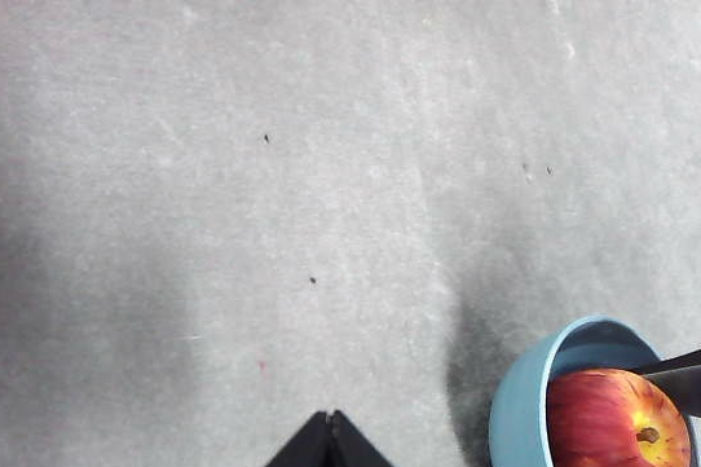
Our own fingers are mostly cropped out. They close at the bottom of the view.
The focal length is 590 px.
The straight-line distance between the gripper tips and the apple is 7.3 inches.
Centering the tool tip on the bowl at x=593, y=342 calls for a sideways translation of 5.4 inches right.
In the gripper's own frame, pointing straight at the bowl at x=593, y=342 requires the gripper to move down.
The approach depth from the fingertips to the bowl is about 6.9 inches.
